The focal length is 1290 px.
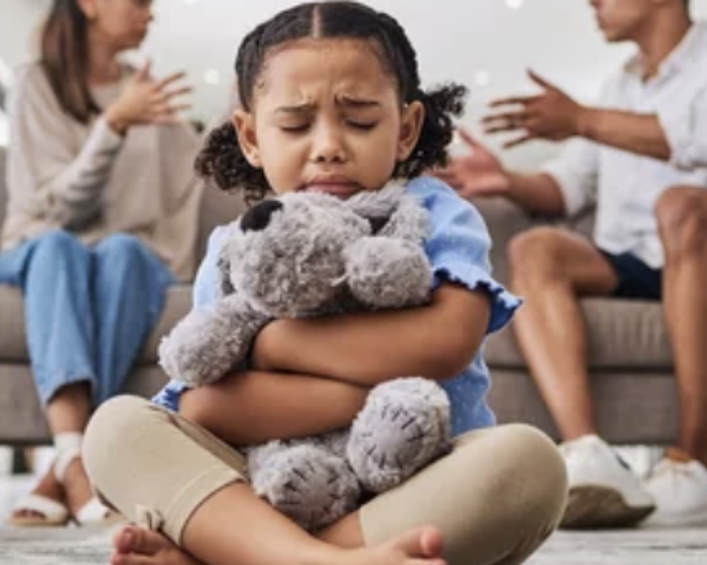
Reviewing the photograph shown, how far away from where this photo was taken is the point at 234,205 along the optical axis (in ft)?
9.06

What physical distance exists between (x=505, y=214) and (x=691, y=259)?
1.89ft

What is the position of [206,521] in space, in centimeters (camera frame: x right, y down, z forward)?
(-10, 16, 87)

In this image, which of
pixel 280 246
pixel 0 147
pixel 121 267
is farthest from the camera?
pixel 0 147

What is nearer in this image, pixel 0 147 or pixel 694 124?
pixel 694 124

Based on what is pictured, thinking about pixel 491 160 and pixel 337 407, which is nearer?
pixel 337 407

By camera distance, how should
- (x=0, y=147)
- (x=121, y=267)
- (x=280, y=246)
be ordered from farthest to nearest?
1. (x=0, y=147)
2. (x=121, y=267)
3. (x=280, y=246)

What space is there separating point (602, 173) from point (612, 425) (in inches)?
22.5

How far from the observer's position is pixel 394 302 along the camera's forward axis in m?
0.89

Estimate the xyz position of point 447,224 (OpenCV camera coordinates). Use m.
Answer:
(0.07, -0.04, 0.96)

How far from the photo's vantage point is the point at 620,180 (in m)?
2.56

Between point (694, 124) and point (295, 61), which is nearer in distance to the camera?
point (295, 61)

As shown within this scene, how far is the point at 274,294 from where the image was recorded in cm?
88

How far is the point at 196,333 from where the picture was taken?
929 millimetres

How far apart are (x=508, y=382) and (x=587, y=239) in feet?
1.30

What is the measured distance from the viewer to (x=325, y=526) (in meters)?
0.90

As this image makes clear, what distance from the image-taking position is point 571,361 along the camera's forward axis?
7.33 feet

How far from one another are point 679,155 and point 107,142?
3.44 ft

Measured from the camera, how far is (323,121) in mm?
953

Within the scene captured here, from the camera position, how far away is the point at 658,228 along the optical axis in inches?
90.2

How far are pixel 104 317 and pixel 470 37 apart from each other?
6.42 m

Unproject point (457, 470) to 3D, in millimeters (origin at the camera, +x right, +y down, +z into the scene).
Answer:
(69, 124, 862)

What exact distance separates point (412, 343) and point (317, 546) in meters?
0.16
